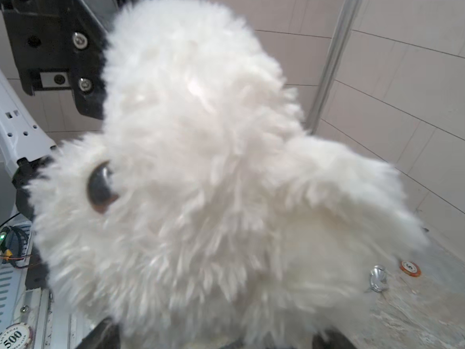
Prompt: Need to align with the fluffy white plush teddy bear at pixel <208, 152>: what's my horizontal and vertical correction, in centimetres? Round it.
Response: right: 0 cm; up: 7 cm

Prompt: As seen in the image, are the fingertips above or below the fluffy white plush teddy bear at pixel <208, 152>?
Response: below

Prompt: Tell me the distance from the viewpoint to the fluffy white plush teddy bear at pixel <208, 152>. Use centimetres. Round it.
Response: 6 cm

